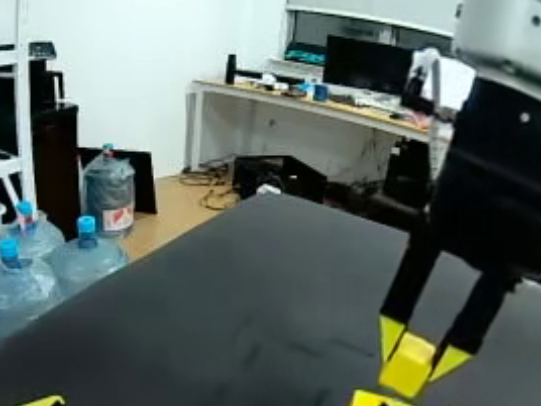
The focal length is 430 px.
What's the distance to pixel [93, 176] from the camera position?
I'd say 198.4 cm.

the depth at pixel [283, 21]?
The camera is 316.7 cm from pixel [283, 21].

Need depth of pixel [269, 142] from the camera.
Looks like 342.7 cm.

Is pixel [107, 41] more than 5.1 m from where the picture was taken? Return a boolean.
False

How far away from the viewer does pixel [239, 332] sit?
About 44.2 cm.

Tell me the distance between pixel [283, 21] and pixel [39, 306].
286.1 cm

